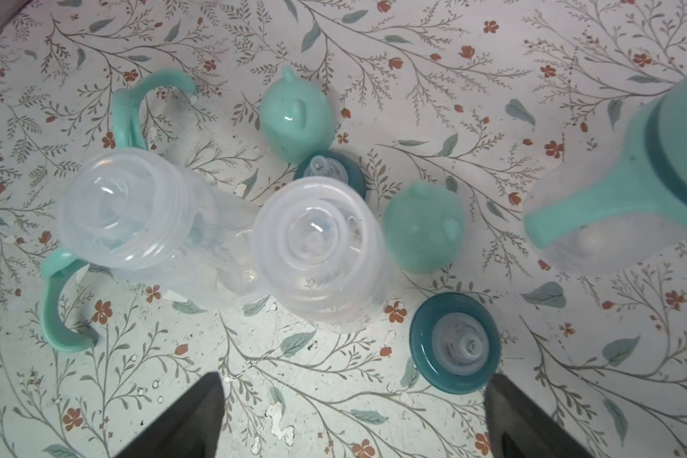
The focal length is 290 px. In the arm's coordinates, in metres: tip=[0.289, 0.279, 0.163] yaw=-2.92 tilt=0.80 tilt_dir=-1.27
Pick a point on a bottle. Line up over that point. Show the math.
Bottle: at (146, 222)
Spot straight below the gripper: (371, 359)
Gap right in the image ≈ -0.091 m
Gap up in the image ≈ 0.059 m
Image right, in the arm's axes = (cos(yaw), sin(yaw)) = (cos(-2.92), sin(-2.92)) = (-0.976, -0.220)
Image up, in the arm's axes = (-sin(yaw), cos(yaw)) = (0.220, -0.976)
Move = gap right · image right + gap up · image up = -0.091 · (-0.976, -0.220) + 0.059 · (0.220, -0.976) = (0.102, -0.038) m
New position = tip + move = (0.289, 0.279) + (0.102, -0.038) = (0.391, 0.241) m
Distance to move = √(0.102² + (-0.038)²) = 0.109 m
Lined up to begin with (within 0.02 m)? 0.109 ≥ 0.02, so no
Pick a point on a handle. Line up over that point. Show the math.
Handle: at (61, 264)
Spot straight below the gripper: (371, 359)
Gap right in the image ≈ -0.217 m
Gap up in the image ≈ 0.059 m
Image right, in the arm's axes = (cos(yaw), sin(yaw)) = (cos(-2.92), sin(-2.92)) = (-0.976, -0.220)
Image up, in the arm's axes = (-sin(yaw), cos(yaw)) = (0.220, -0.976)
Move = gap right · image right + gap up · image up = -0.217 · (-0.976, -0.220) + 0.059 · (0.220, -0.976) = (0.225, -0.010) m
New position = tip + move = (0.289, 0.279) + (0.225, -0.010) = (0.514, 0.269) m
Distance to move = √(0.225² + (-0.010)²) = 0.225 m
Lined up to begin with (within 0.02 m)? 0.225 ≥ 0.02, so no
